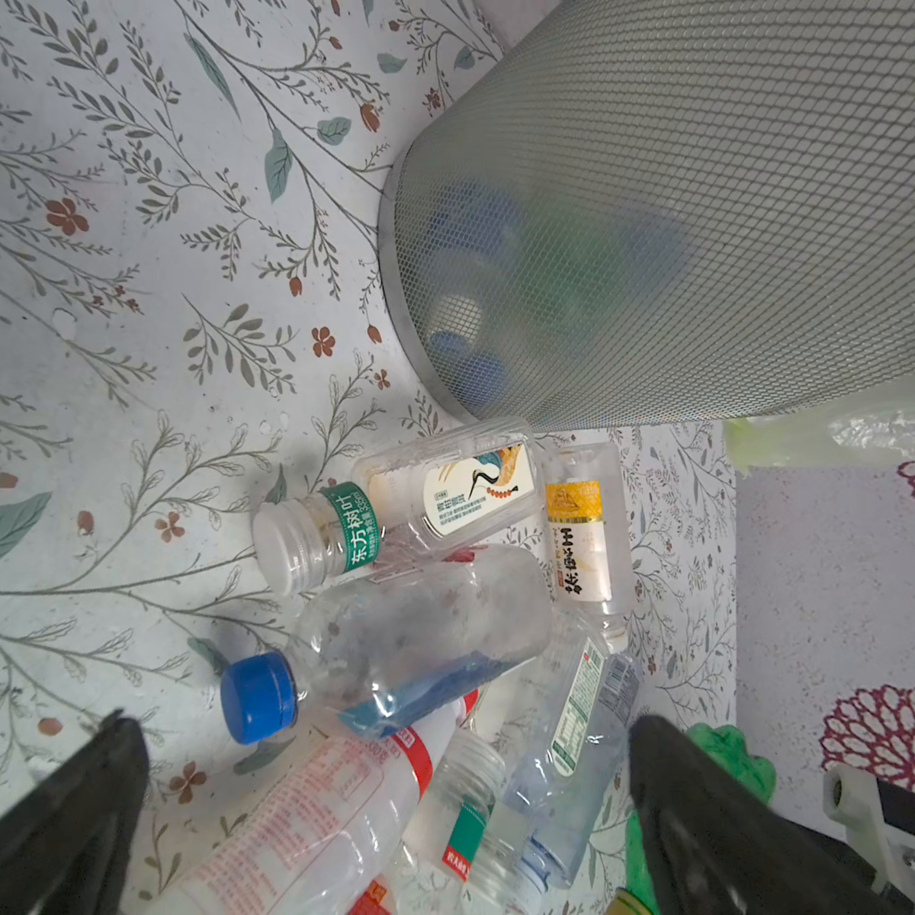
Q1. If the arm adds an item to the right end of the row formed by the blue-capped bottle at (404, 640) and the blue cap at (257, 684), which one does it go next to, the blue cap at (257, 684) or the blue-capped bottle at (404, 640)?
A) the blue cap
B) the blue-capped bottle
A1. B) the blue-capped bottle

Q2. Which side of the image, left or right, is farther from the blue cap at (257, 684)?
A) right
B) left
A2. A) right

